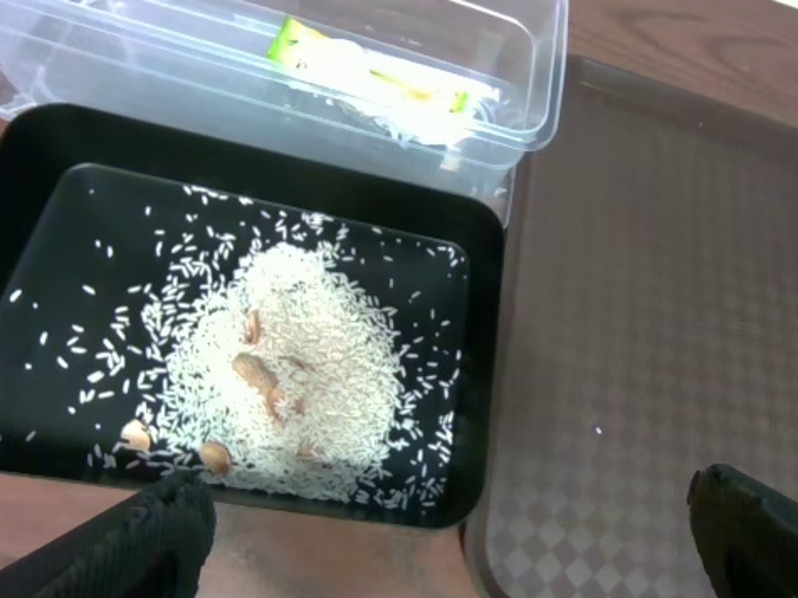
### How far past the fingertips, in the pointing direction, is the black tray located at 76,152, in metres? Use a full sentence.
In the gripper's forward direction, the gap from the tips to the black tray located at 76,152 measures 0.247 m.

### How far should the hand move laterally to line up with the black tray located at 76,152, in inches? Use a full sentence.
The left-right offset of the black tray located at 76,152 with respect to the end effector is 8.4 in left.

